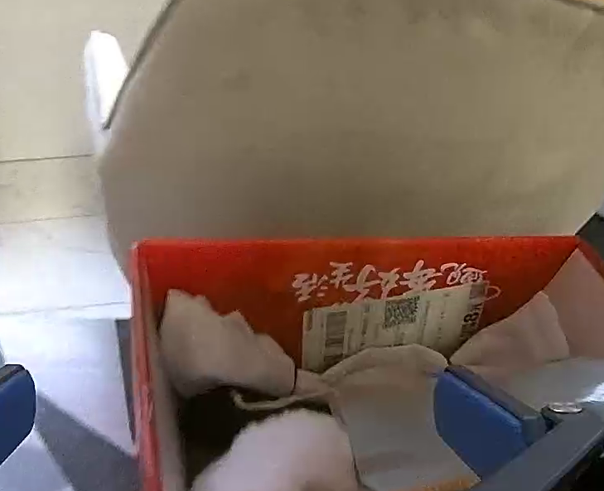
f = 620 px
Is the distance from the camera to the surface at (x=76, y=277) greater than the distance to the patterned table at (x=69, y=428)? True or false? true
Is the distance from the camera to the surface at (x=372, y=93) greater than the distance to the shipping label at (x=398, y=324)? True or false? false
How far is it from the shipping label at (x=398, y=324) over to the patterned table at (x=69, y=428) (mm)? 228 mm
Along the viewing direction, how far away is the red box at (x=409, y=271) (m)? 0.388 m
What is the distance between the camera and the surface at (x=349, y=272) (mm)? 375 mm
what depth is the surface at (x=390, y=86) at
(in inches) 12.8 in
